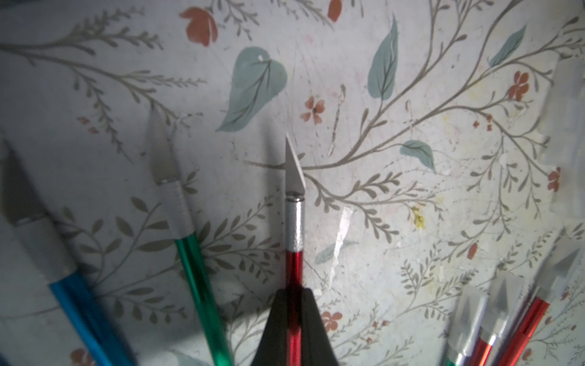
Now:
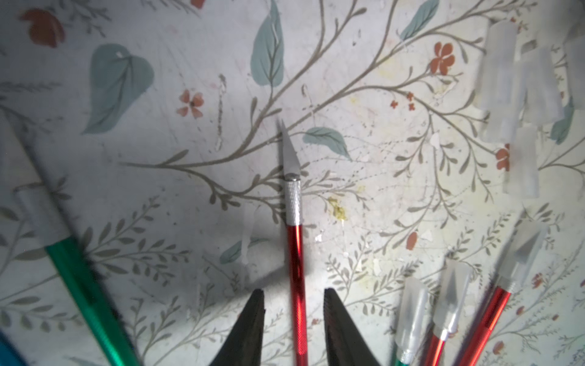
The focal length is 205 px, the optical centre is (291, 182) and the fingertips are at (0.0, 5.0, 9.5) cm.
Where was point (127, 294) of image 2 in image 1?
[230, 289]
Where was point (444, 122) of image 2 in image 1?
[512, 143]
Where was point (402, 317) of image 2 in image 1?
[457, 322]
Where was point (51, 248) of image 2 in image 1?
[179, 241]
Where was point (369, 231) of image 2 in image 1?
[440, 240]
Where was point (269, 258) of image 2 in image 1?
[356, 261]
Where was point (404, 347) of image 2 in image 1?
[459, 349]
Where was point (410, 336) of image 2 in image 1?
[468, 340]
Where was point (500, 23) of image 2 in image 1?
[569, 58]
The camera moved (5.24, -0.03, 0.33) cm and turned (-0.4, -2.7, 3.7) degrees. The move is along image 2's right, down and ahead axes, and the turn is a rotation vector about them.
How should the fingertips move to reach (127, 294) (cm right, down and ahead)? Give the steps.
In image 1: (230, 289)
Lens distortion: small
Without the rotation = (230, 289) rotated by (0.4, 2.7, -3.7) degrees = (247, 289)
Shift in x = 247 - 127 = 120 px
Pixels from centre = 247 - 291 = -44 px
Depth = (focal length * move right - pixels from centre * move ahead) / shift = (205 * 5.24 - (-44) * 0.33) / 120 = (1074.2 - (-14.52)) / 120 = 1088.72 / 120 = 9.1 cm
Right of the camera ~ -7.4 cm
Down from the camera ~ 4.7 cm
Offset = (right, down, depth) - fingertips = (-7.4, 4.7, 9.1) - (0.0, 5.0, 9.5) = (-7.4, -0.3, -0.4) cm
Would the fingertips close on that exact spot? no
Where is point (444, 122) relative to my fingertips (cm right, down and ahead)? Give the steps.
In image 1: (512, 143)
Lens distortion: small
Without the rotation = (512, 143) rotated by (0.4, 2.7, -3.7) degrees = (531, 124)
Shift in x = 531 - 444 = 87 px
Pixels from centre = 531 - 291 = 240 px
Depth = (focal length * move right - pixels from centre * move ahead) / shift = (205 * 5.24 - 240 * 0.33) / 87 = (1074.2 - 79.2) / 87 = 995 / 87 = 11.4 cm
Right of the camera = (x - centre x) * depth / focal length = (444 - 291) * 11.4 / 205 = 8.5 cm
Down from the camera = (y - centre y) * depth / focal length = (122 - 182) * 11.4 / 205 = -3.3 cm
Offset = (right, down, depth) - fingertips = (8.5, -3.3, 11.4) - (0.0, 5.0, 9.5) = (8.5, -8.3, 1.9) cm
Would the fingertips close on that exact spot? no
